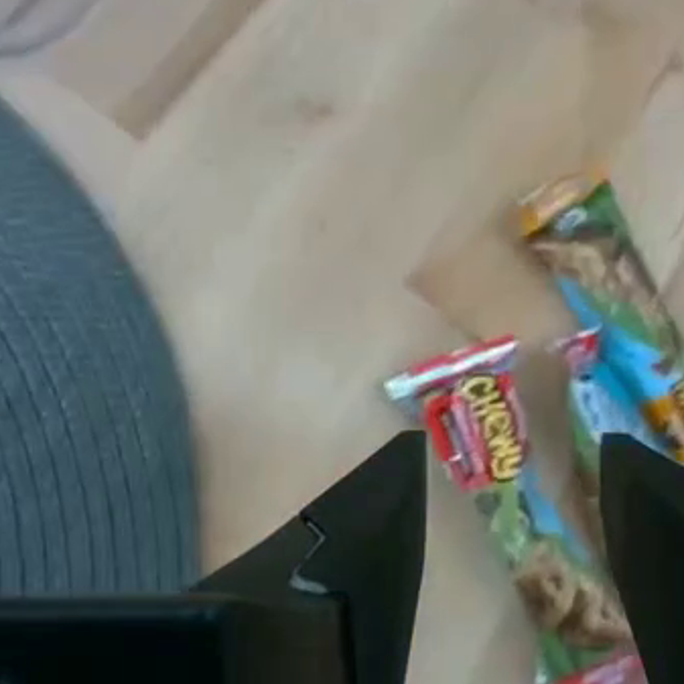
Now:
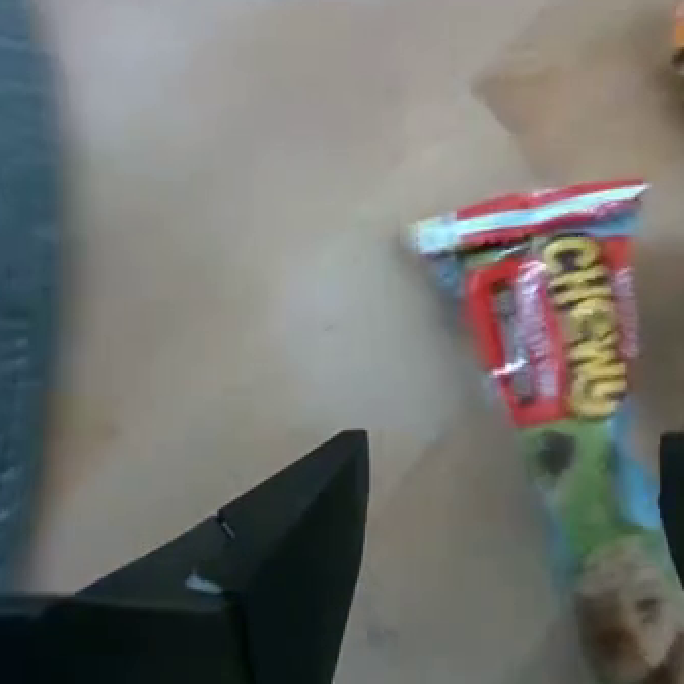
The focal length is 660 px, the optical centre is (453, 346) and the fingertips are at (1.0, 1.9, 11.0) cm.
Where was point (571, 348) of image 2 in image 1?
[488, 441]
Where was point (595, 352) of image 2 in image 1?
[502, 441]
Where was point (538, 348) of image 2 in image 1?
[470, 444]
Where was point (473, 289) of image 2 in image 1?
[427, 414]
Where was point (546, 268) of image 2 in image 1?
[467, 397]
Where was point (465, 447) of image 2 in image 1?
[437, 506]
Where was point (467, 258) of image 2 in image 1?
[421, 397]
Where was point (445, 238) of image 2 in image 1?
[407, 388]
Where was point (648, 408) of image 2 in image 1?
[547, 457]
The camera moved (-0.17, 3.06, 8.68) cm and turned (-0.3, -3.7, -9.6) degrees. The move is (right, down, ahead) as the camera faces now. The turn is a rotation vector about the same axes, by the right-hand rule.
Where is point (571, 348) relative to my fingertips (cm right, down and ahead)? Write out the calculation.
Match in image 1: (488, 441)
Lens distortion: small
Corrected for the turn = (488, 441) rotated by (0.3, 3.7, 9.6) degrees = (515, 446)
Parallax in y = 446 - 348 = 98 px
Pixels from centre = 446 - 346 = 100 px
Depth = (focal length * move down - pixels from centre * move ahead) / parallax = (660 * 3.06 - 100 * 8.68) / 98 = (2019.6 - 868) / 98 = 1151.6 / 98 = 11.8 cm
Right of the camera = (x - centre x) * depth / focal length = (571 - 453) * 11.8 / 660 = 2.1 cm
Down from the camera = (y - centre y) * depth / focal length = (348 - 346) * 11.8 / 660 = 0.0 cm
Offset = (right, down, depth) - fingertips = (2.1, 0.0, 11.8) - (1.0, 1.9, 11.0) = (1.1, -1.9, 0.8) cm
Between the fingers? maybe
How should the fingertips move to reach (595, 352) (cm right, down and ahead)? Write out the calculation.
Match in image 1: (502, 441)
Lens distortion: small
Corrected for the turn = (502, 441) rotated by (0.3, 3.7, 9.6) degrees = (528, 449)
Parallax in y = 449 - 352 = 97 px
Pixels from centre = 449 - 346 = 103 px
Depth = (focal length * move down - pixels from centre * move ahead) / parallax = (660 * 3.06 - 103 * 8.68) / 97 = (2019.6 - 894.04) / 97 = 1125.56 / 97 = 11.6 cm
Right of the camera = (x - centre x) * depth / focal length = (595 - 453) * 11.6 / 660 = 2.5 cm
Down from the camera = (y - centre y) * depth / focal length = (352 - 346) * 11.6 / 660 = 0.1 cm
Offset = (right, down, depth) - fingertips = (2.5, 0.1, 11.6) - (1.0, 1.9, 11.0) = (1.5, -1.8, 0.6) cm
Between the fingers? maybe
